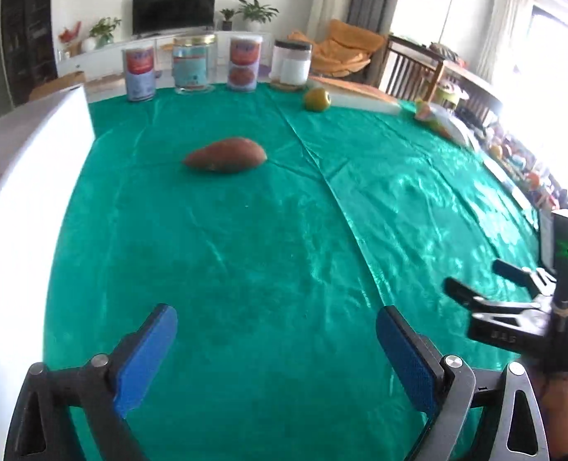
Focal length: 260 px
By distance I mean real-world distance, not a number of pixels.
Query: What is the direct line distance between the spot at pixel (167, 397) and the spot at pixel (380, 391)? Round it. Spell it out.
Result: Six inches.
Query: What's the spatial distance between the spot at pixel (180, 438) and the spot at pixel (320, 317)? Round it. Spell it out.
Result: Five inches.
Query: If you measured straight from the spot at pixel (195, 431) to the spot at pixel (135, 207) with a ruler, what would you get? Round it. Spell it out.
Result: Eight inches.
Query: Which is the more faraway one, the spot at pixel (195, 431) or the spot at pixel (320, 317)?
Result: The spot at pixel (320, 317).
